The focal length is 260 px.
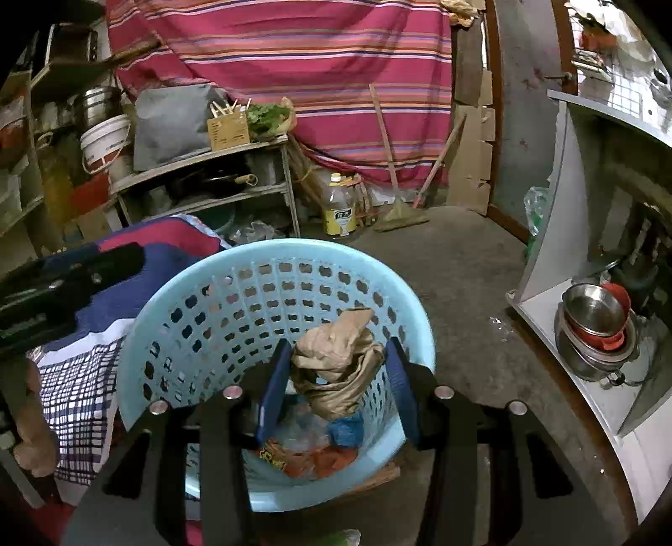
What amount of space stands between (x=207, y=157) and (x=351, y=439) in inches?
37.06

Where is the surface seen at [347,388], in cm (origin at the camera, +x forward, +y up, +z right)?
(10.7, -5.0, 0.5)

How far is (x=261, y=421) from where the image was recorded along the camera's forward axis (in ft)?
0.214

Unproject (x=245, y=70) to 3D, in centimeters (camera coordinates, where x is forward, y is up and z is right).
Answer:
(87.9, 97.4, -43.4)

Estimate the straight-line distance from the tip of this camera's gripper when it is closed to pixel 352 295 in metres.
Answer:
0.140

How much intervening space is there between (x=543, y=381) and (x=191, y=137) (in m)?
1.491

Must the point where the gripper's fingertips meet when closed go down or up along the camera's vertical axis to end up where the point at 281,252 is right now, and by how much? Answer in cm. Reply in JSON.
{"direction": "up", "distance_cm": 6.2}

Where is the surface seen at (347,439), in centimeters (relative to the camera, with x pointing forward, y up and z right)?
(28.7, -21.1, 1.3)

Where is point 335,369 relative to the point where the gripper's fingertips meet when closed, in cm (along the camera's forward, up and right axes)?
(-2.1, -0.5, -0.2)

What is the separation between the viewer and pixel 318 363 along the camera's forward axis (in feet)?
0.358

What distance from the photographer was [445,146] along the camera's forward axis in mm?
1322

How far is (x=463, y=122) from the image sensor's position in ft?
4.123

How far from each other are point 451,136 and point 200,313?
5.254 ft

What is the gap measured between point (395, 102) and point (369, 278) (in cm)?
135.5

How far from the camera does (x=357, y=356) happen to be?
0.379 ft

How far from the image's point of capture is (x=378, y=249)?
119.9cm

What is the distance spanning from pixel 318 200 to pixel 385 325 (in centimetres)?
107.2

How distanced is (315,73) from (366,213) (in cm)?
79.8

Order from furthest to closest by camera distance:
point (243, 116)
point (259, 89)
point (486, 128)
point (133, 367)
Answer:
point (486, 128) → point (259, 89) → point (243, 116) → point (133, 367)

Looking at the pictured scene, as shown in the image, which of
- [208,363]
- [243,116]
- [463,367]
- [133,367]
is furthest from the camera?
[243,116]

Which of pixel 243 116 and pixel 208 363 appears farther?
pixel 243 116

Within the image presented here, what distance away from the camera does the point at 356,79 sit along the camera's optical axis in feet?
3.480

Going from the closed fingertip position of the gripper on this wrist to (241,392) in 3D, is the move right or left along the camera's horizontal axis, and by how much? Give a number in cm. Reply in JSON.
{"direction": "left", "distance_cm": 3.2}

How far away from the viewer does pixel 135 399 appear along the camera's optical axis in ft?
0.423

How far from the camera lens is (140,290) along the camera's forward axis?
23.7 centimetres

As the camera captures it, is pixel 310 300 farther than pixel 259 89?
No

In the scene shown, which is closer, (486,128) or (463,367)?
(463,367)
